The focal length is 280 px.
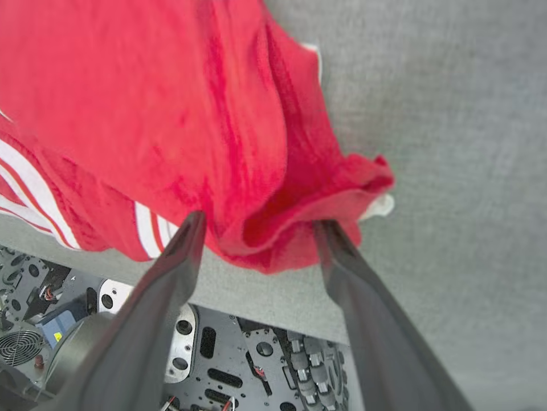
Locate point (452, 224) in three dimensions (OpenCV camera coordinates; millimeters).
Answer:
(82, 9, 132)

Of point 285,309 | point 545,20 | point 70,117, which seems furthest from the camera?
point 285,309

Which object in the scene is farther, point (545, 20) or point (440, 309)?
point (440, 309)

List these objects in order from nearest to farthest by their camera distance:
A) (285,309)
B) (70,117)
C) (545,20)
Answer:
1. (545,20)
2. (70,117)
3. (285,309)

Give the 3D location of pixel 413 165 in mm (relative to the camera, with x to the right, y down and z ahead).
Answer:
(62, -18, 127)

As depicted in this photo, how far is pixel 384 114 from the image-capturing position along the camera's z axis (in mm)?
123

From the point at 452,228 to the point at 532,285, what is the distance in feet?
0.157

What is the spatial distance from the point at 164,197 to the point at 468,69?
14.5 cm

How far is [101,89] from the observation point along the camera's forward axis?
12.2 centimetres

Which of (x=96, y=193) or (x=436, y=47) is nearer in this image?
(x=436, y=47)

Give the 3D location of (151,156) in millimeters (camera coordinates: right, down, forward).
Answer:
(-59, -23, 129)

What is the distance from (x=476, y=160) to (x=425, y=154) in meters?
0.021

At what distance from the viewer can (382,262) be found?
144mm

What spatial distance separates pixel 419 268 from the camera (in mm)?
141

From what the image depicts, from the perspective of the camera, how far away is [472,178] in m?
0.125

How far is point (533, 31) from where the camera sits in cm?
10.7

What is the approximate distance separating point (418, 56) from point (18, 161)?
0.226 metres

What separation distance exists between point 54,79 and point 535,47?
0.209 m

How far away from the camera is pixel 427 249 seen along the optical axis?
5.42 inches

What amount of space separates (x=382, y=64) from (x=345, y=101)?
0.021 m

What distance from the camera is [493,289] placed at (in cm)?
13.8

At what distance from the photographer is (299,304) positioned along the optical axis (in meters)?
0.165

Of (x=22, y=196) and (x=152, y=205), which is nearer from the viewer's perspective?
(x=152, y=205)
